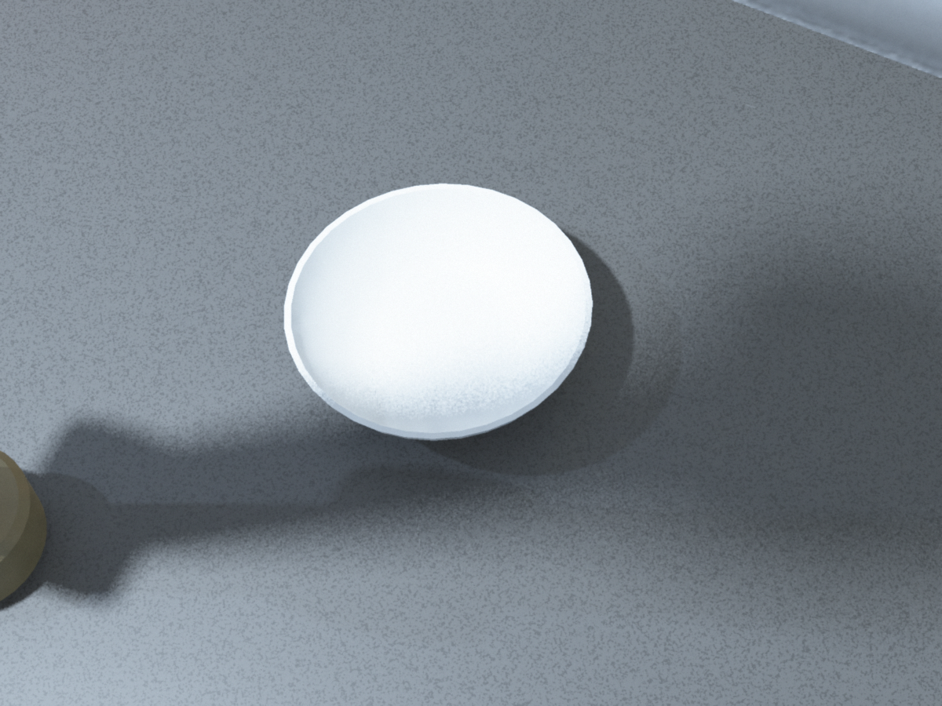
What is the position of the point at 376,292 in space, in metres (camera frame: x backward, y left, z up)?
(-0.774, 0.047, 0.030)

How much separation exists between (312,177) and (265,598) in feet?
0.788

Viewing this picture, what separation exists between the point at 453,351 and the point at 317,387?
0.256 feet

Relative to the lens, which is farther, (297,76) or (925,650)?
(297,76)

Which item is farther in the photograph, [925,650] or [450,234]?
[450,234]

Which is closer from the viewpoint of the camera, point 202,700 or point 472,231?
point 202,700

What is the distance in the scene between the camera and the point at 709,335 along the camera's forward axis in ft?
2.491

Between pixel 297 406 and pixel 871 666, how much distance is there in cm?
28.8

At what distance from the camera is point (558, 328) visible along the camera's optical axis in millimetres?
745

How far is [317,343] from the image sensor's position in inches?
29.28

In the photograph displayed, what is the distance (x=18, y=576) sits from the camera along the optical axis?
0.693 m

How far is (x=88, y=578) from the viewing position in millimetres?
703

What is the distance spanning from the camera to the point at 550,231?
2.476ft

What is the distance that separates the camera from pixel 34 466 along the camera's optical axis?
28.98 inches

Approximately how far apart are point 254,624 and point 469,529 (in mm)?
105

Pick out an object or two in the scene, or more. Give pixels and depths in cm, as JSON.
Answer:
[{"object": "bowl", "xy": [438, 311], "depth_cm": 76.9}]

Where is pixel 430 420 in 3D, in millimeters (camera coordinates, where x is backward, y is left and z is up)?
(-730, 19, -31)

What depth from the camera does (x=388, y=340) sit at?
76.1cm
